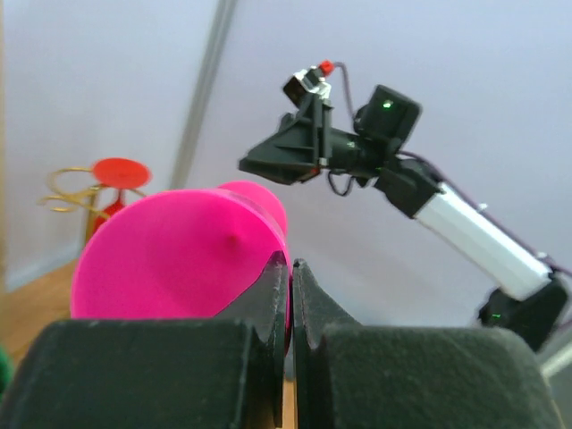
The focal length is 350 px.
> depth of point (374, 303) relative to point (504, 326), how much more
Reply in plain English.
Around 47 centimeters, I think.
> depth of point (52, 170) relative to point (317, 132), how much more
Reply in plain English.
Around 18 centimeters, I think.
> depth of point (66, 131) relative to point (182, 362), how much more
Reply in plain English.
Around 57 centimeters, I think.
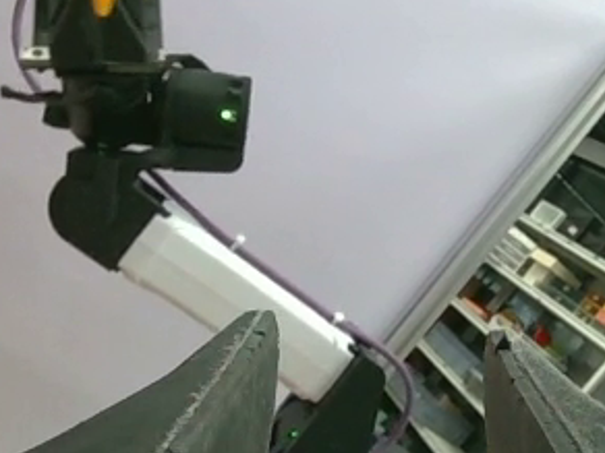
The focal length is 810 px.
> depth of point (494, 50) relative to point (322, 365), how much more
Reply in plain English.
Around 33 centimeters, I think.
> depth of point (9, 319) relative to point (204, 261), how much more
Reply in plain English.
Around 28 centimeters, I think.
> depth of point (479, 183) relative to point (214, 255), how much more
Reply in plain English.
Around 40 centimeters, I think.
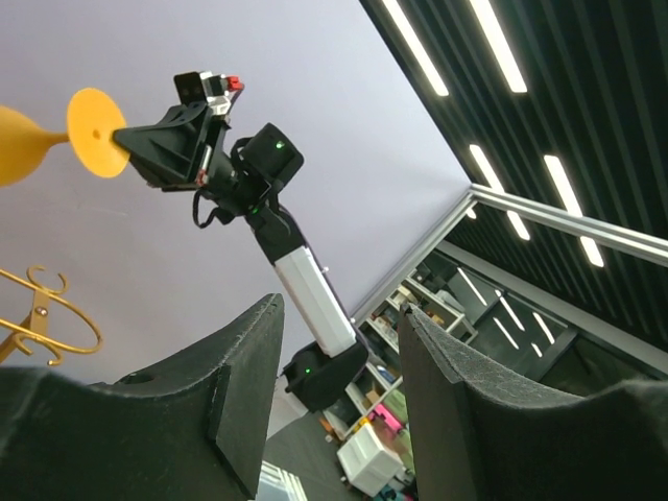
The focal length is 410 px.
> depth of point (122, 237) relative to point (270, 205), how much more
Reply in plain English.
Around 21 centimeters, I think.
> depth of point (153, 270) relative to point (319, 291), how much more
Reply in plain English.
Around 21 centimeters, I think.
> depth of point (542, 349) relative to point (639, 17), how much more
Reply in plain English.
Around 246 centimeters, I think.
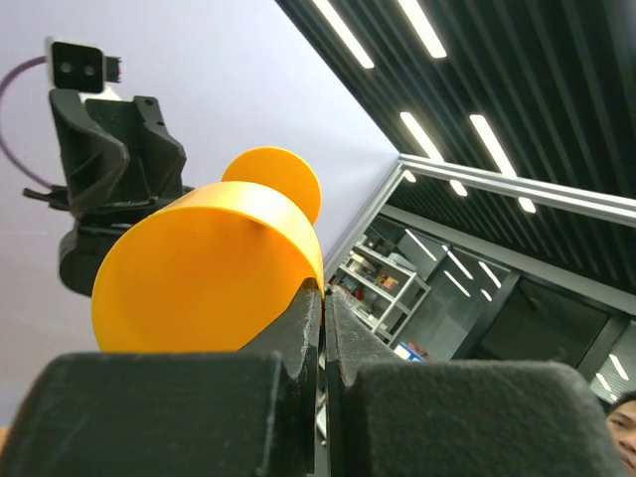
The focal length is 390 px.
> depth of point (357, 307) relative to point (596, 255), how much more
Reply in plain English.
Around 142 centimeters, I think.
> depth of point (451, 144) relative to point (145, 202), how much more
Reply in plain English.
Around 287 centimeters, I think.
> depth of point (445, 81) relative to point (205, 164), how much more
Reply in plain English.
Around 178 centimeters, I think.
